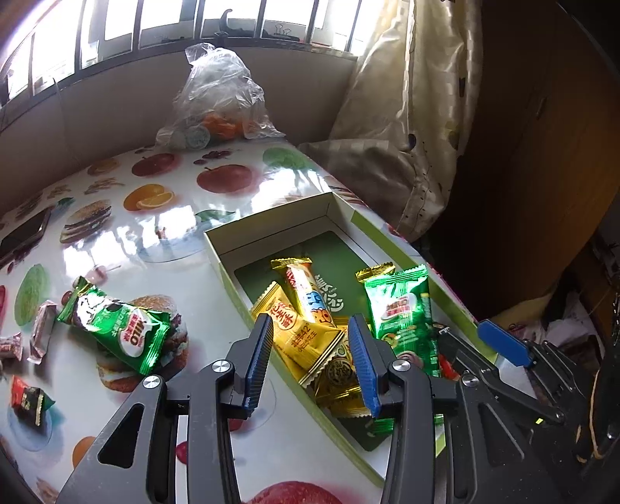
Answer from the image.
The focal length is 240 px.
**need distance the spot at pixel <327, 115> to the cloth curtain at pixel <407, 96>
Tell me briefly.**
That's roughly 24.6 cm.

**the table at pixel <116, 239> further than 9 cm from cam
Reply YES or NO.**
YES.

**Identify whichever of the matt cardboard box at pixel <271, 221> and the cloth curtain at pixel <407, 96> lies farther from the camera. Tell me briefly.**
Farther: the cloth curtain

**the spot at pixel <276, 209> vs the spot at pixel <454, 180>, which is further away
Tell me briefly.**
The spot at pixel <454, 180> sits farther back.

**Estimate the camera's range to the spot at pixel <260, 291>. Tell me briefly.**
That's 19.8 cm.

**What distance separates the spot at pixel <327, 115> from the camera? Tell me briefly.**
The depth is 59.0 cm.

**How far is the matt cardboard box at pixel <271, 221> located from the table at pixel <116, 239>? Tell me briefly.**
They're about 18.4 cm apart.

